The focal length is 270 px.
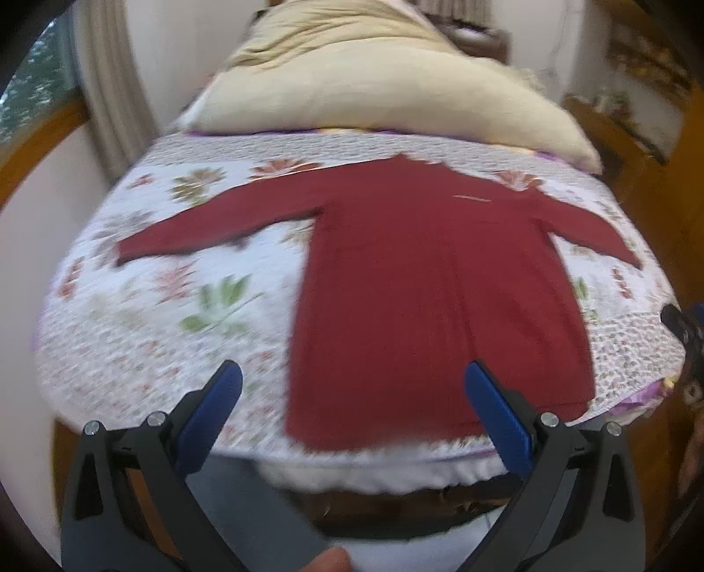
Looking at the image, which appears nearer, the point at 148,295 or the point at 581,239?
the point at 148,295

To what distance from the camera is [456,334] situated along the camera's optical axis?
32.8cm

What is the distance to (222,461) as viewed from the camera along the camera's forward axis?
237 millimetres

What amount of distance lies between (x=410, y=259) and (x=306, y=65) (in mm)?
690

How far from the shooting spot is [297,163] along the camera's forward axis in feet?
1.900

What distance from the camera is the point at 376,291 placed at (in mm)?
360

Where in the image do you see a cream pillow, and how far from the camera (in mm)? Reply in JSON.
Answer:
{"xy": [374, 93], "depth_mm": 608}

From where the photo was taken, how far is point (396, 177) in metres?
0.541

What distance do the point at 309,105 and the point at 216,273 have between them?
56.6cm

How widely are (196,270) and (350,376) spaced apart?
284 millimetres

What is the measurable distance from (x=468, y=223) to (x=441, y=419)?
345mm

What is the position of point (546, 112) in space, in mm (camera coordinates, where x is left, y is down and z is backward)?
(-689, -632, -617)

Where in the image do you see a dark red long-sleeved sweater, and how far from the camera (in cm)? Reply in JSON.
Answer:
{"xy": [431, 286], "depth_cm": 36.9}

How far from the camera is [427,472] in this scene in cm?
30.6

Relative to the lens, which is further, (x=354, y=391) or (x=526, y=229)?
(x=526, y=229)

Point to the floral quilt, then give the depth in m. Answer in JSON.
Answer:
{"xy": [145, 308], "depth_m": 0.320}

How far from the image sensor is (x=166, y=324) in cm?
32.1

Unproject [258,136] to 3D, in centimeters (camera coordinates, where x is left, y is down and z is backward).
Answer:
(28.2, -44.9, -66.7)

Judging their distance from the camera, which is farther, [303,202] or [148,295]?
[303,202]

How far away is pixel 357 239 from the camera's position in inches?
16.51
